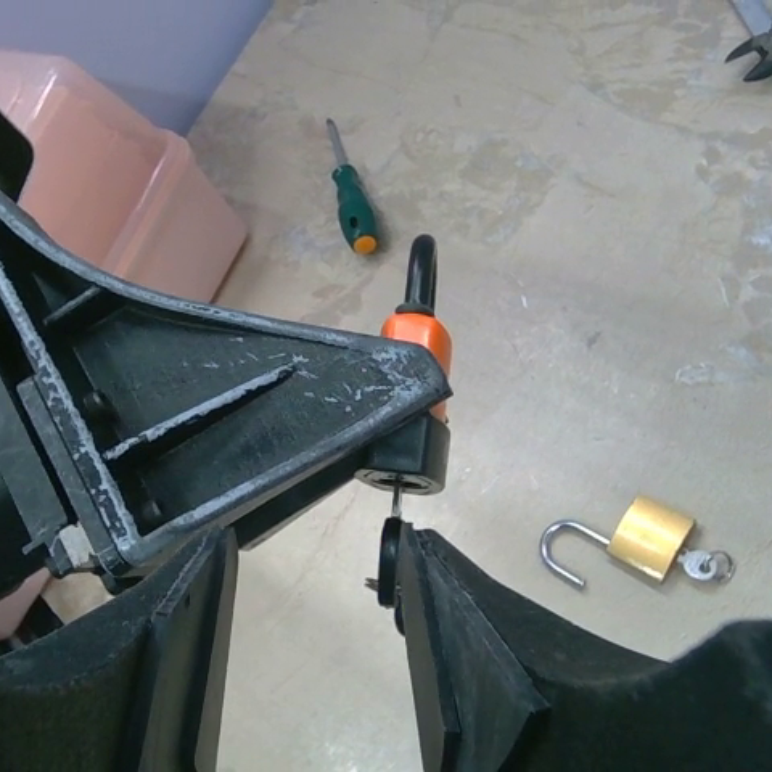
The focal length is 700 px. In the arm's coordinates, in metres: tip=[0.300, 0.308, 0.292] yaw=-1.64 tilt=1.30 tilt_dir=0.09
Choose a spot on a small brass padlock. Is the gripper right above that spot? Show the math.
Small brass padlock: at (653, 529)
Going straight down, the gripper lands at: (583, 639)
Error right in the picture ≈ 0.046 m
Error up in the picture ≈ 0.049 m
Picture right, in the arm's axes = (cos(yaw), sin(yaw)) = (cos(-1.64), sin(-1.64)) = (-0.069, -0.998)
Picture up, in the arm's axes = (-sin(yaw), cos(yaw)) = (0.998, -0.069)
Move = error right × picture right + error up × picture up = 0.046 × (-0.069, -0.998) + 0.049 × (0.998, -0.069) = (0.046, -0.049) m
New position = tip + move = (0.300, 0.308) + (0.046, -0.049) = (0.346, 0.259) m
Distance to move = √(0.046² + (-0.049)²) = 0.067 m
Lined up (within 0.02 m)? 0.067 ≥ 0.02, so no
